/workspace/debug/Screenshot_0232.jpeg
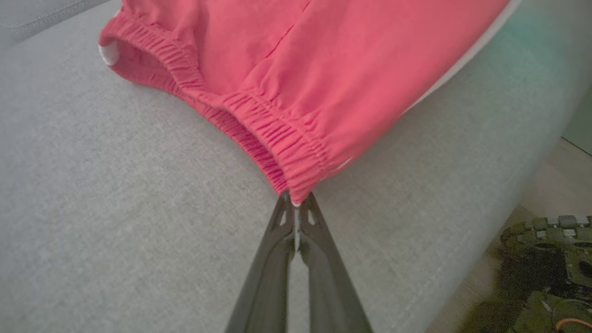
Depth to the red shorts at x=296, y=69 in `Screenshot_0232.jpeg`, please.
The camera is 12.5 cm from the red shorts at x=296, y=69 in `Screenshot_0232.jpeg`.
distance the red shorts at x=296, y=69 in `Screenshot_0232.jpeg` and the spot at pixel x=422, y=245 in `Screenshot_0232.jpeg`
My estimate is 13.0 cm.
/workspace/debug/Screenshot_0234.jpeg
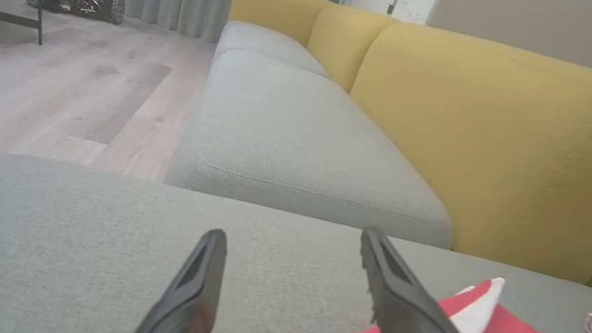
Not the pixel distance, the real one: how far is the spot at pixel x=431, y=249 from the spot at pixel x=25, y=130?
Roughly 121.9 cm.
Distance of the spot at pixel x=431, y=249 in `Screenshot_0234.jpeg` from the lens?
About 46.9 cm.
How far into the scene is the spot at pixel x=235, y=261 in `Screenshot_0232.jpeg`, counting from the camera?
Somewhere near 12.5 cm.
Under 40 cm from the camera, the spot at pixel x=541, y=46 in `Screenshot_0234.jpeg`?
no
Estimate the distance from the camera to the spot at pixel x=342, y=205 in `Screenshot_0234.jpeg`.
The camera is 60.6 cm from the spot at pixel x=342, y=205 in `Screenshot_0234.jpeg`.
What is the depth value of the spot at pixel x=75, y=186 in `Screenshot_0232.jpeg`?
Close to 13.7 cm.
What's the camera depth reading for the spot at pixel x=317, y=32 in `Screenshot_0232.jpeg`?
Roughly 13.2 cm.
